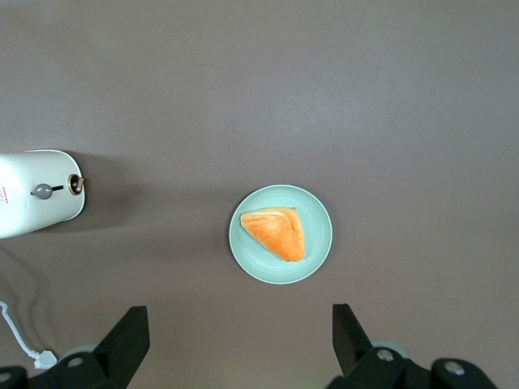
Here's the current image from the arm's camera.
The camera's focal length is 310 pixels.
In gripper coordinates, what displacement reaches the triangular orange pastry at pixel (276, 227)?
right by 0.033 metres, down by 0.061 metres, forward by 0.425 metres
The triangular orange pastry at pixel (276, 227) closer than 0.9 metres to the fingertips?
yep
